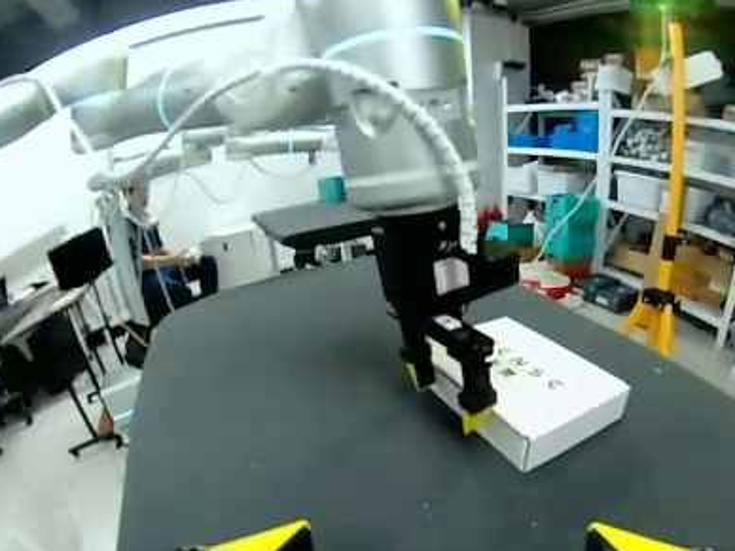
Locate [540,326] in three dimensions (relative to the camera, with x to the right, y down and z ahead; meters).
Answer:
(0.263, 0.072, 0.562)

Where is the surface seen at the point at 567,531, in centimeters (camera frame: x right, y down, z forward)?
(14.6, 18.7, 22.2)

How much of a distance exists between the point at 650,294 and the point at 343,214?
1.300m

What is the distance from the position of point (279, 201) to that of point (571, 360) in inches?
125.59

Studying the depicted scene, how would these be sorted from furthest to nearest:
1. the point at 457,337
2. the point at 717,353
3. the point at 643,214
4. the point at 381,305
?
the point at 643,214 → the point at 717,353 → the point at 381,305 → the point at 457,337

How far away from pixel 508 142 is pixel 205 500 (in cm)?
379.5

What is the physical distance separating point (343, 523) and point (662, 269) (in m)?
1.108

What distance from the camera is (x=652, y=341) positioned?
0.967 meters

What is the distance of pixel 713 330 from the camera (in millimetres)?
1888

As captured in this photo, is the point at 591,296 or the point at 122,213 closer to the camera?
the point at 122,213

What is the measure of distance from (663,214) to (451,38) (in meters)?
2.333

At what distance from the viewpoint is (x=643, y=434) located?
0.995ft

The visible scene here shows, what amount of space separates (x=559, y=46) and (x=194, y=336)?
3831mm

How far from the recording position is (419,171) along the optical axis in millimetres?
241

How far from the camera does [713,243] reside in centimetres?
184.5

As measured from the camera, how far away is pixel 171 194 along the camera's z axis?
288.7 centimetres

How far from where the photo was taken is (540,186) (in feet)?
10.060

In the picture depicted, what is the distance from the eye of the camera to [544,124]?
10.781 feet

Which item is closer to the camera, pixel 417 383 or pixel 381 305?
pixel 417 383

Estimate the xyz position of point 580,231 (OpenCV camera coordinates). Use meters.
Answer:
(1.510, -0.387, 2.598)

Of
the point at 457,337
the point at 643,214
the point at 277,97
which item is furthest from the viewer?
the point at 643,214

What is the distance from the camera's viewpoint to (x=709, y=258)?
1.816 metres

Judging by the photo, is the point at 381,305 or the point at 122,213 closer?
the point at 381,305
